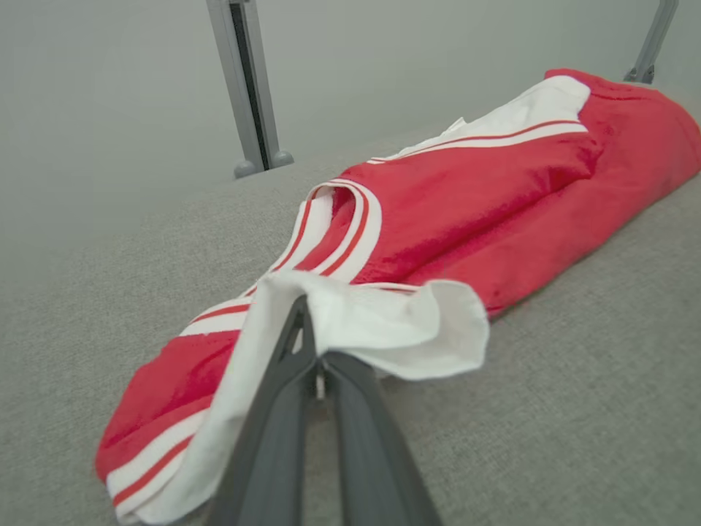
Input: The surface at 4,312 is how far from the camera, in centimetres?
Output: about 20.2 cm
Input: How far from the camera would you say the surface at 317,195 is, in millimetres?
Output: about 256 mm
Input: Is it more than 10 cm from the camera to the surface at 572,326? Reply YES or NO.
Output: YES
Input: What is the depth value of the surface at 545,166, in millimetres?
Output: about 227 mm
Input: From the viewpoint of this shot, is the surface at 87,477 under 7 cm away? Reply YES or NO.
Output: NO
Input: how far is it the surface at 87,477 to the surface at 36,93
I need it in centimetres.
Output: about 53.5 cm
